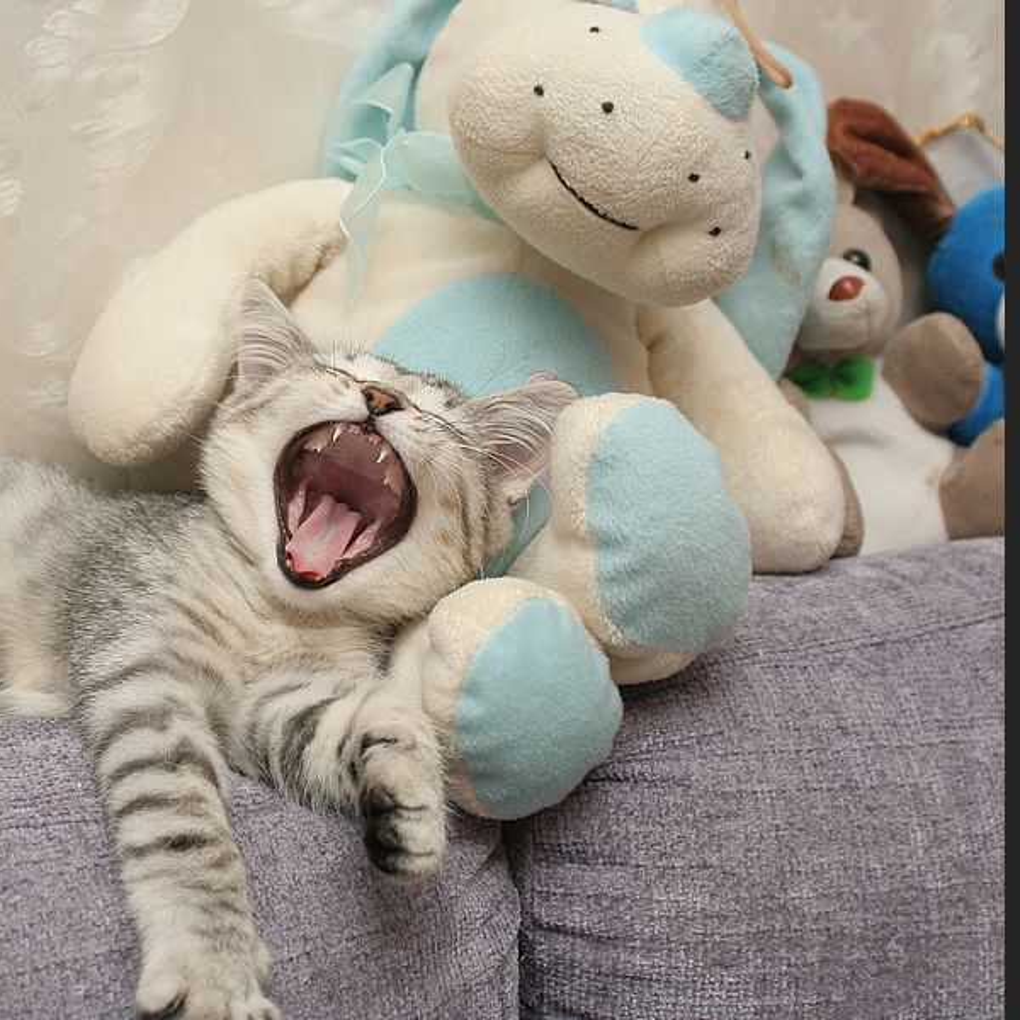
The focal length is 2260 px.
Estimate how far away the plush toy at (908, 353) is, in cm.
78.6
